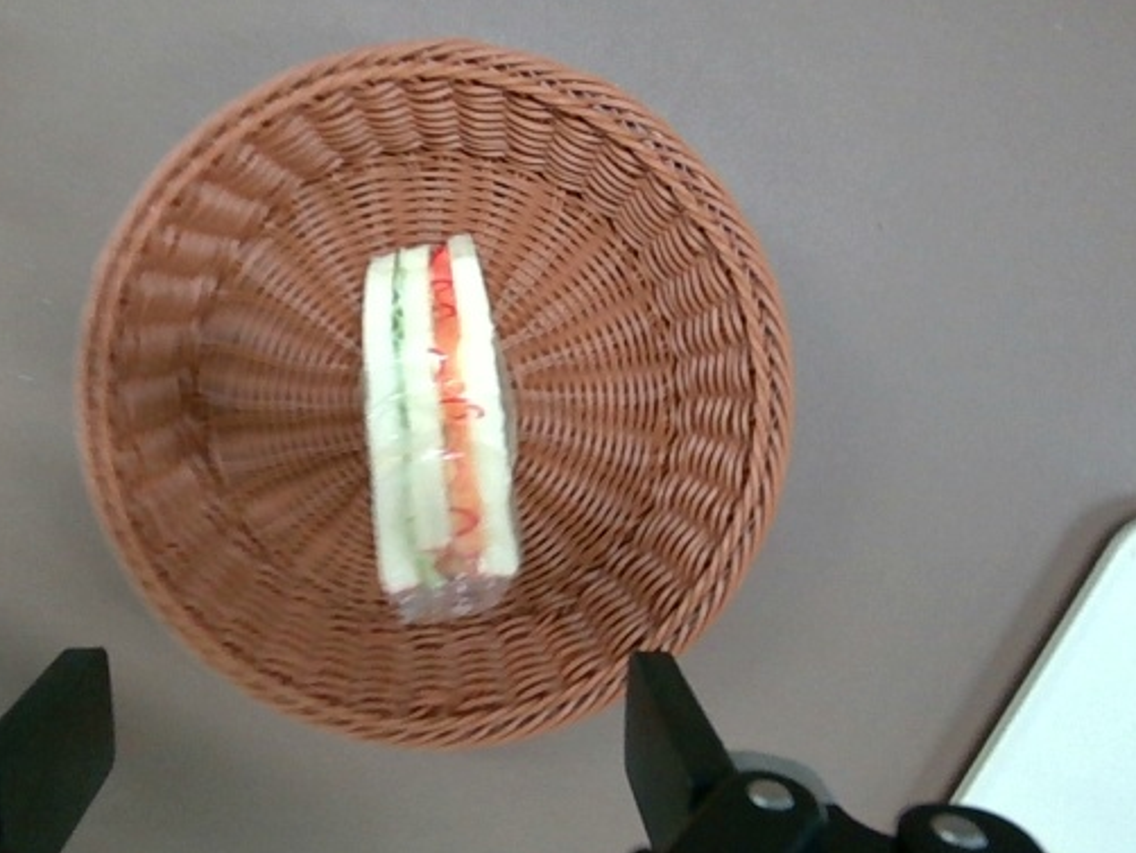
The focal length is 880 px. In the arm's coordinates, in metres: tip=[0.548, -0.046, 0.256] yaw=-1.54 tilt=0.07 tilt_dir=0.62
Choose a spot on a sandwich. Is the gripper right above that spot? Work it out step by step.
Sandwich: at (440, 421)
Spot straight below the gripper: (418, 494)
Offset right in the image ≈ 0.007 m
Offset up in the image ≈ 0.023 m
Image right, in the arm's axes = (cos(yaw), sin(yaw)) = (cos(-1.54), sin(-1.54)) = (0.031, -1.000)
Image up, in the arm's axes = (-sin(yaw), cos(yaw)) = (1.000, 0.031)
Move = offset right × image right + offset up × image up = 0.007 × (0.031, -1.000) + 0.023 × (1.000, 0.031) = (0.023, -0.006) m
Target = tip + move = (0.548, -0.046) + (0.023, -0.006) = (0.571, -0.052) m
Distance to move = √(0.023² + (-0.006)²) = 0.024 m
Lined up (within 0.02 m)? 0.024 ≥ 0.02, so no
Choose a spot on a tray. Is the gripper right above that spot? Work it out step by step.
Tray: at (1087, 734)
Spot straight below the gripper: (418, 494)
Offset right in the image ≈ 0.315 m
Offset up in the image ≈ -0.148 m
Image right, in the arm's axes = (cos(yaw), sin(yaw)) = (cos(-1.54), sin(-1.54)) = (0.031, -1.000)
Image up, in the arm's axes = (-sin(yaw), cos(yaw)) = (1.000, 0.031)
Move = offset right × image right + offset up × image up = 0.315 × (0.031, -1.000) + (-0.148) × (1.000, 0.031) = (-0.138, -0.320) m
Target = tip + move = (0.548, -0.046) + (-0.138, -0.320) = (0.410, -0.366) m
Distance to move = √((-0.138)² + (-0.320)²) = 0.348 m
Lined up (within 0.02 m)? 0.348 ≥ 0.02, so no
